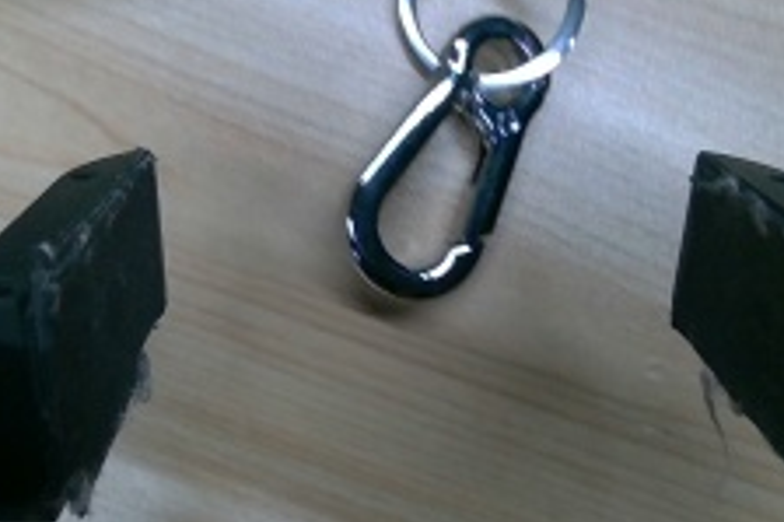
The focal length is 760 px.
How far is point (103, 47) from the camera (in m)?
0.125
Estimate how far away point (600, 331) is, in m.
0.122
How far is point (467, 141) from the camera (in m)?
0.126
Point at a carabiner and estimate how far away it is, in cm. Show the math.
Location: (498, 117)
Endpoints: (383, 289), (516, 22)
Size in the image = √((516 - 383)² + (289 - 22)²) = 298 px
Actual size ≈ 5.0 cm
Distance = focal length · actual size / size in the image = 760 · 5.0 / 298 = 12.8 cm
